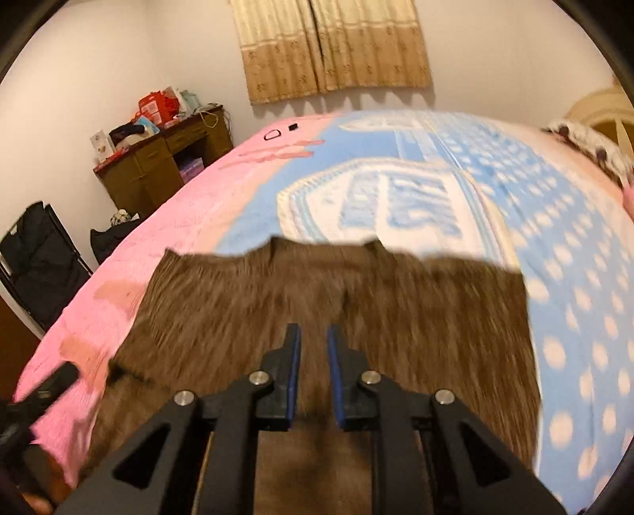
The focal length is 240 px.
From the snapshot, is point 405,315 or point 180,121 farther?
point 180,121

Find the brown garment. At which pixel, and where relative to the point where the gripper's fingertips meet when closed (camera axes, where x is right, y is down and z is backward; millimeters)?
(337, 317), offset (21, 2, -65)

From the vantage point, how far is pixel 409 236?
251 mm

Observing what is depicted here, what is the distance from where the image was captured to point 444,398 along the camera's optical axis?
6.1 cm

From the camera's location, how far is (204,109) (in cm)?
158.1

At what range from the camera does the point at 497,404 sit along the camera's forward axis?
0.350 feet

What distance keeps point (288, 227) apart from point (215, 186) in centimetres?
28.0

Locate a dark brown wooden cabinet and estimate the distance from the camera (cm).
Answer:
(159, 166), 125.9 cm

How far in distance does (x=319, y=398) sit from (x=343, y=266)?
0.421 ft

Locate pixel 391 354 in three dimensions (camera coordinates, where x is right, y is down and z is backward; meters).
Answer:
(0.058, 0.060, -0.159)

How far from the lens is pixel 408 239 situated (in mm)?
249

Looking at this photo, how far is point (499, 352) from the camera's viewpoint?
0.427 feet

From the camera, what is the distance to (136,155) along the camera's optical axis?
1077 millimetres

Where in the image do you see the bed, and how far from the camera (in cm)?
(190, 206), 43.2 cm

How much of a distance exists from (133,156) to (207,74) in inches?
46.08

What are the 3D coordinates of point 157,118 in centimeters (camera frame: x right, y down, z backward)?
(-124.1, -123.6, -139.2)

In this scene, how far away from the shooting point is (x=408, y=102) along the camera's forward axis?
1.429 m

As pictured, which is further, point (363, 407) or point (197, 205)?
point (197, 205)

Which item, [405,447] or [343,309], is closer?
[405,447]

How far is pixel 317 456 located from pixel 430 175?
1.356ft
